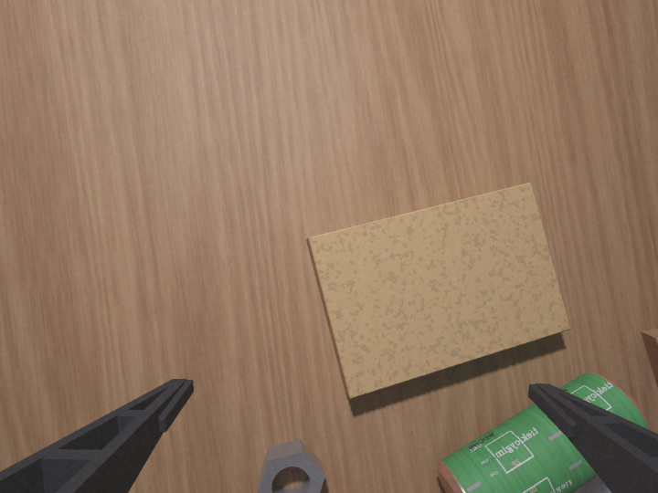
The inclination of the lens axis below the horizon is 81°.
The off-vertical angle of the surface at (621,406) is 58°.
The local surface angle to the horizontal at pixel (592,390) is 68°.
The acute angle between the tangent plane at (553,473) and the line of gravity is 81°.
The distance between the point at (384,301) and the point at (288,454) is 11.6 cm.
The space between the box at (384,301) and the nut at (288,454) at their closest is 4.5 cm.
